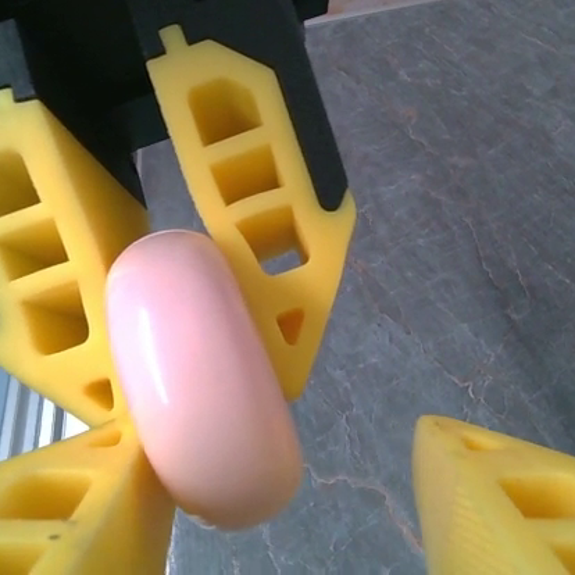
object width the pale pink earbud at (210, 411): 0.020 metres.
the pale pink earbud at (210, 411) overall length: 0.046 metres.
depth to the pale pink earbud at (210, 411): 0.074 metres.
